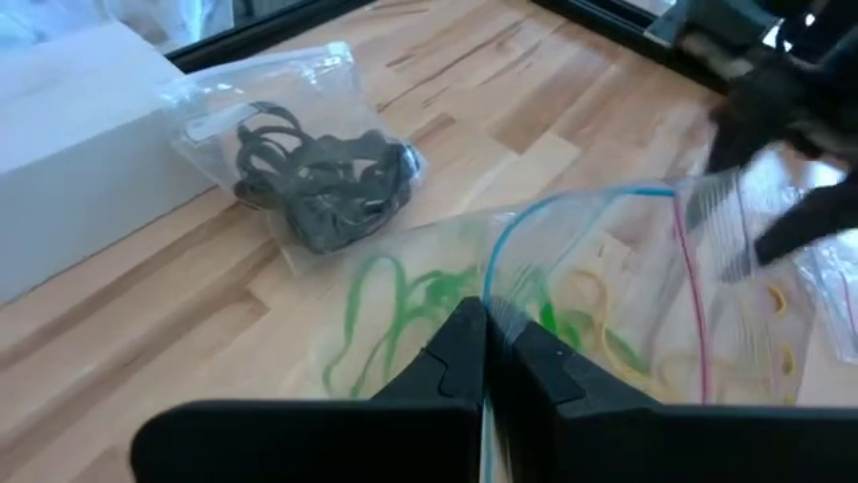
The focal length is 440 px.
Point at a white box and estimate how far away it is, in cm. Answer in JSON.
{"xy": [97, 175], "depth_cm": 25.0}
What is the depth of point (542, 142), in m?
0.410
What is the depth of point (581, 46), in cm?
52.8
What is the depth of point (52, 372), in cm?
23.7
